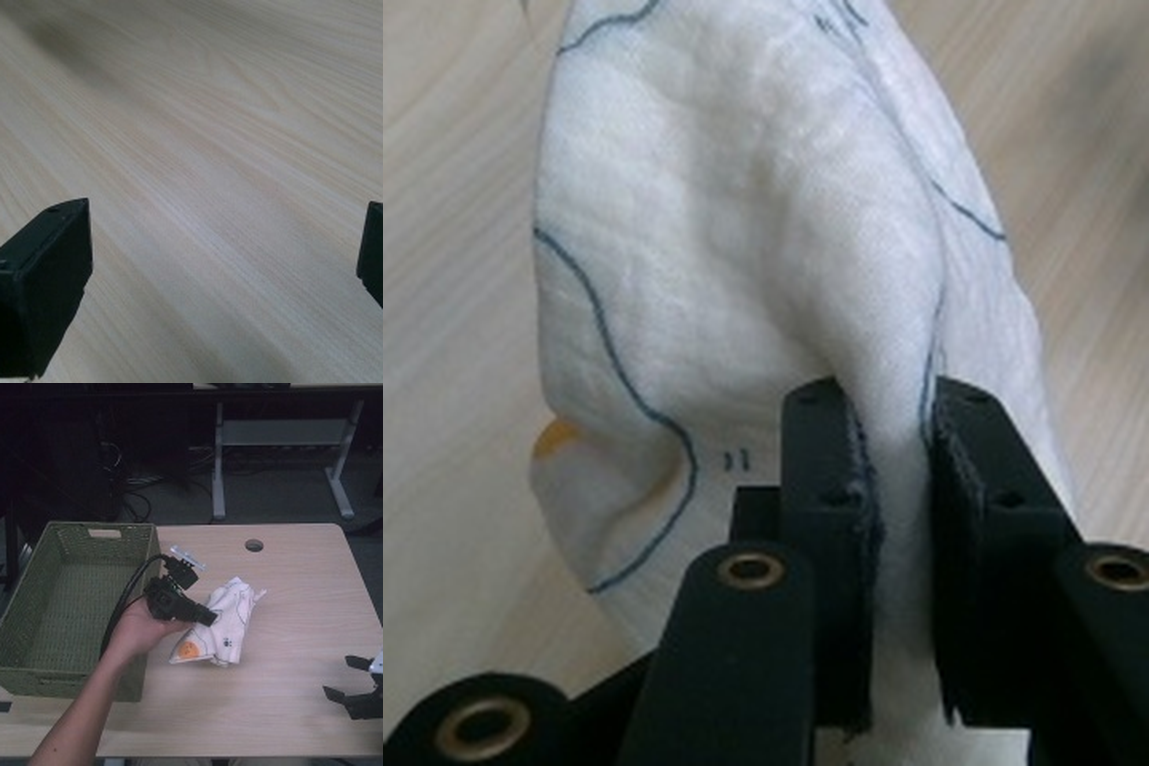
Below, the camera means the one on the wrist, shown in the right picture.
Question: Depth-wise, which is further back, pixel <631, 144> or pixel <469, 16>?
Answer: Pixel <469, 16>.

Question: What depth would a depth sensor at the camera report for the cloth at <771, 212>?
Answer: 0.106 metres.

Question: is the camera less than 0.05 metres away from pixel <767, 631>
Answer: No.

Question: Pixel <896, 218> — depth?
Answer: 0.100 metres.

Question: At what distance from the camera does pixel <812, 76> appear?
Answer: 0.105 metres.

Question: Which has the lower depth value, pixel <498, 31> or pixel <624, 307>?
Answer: Pixel <624, 307>.

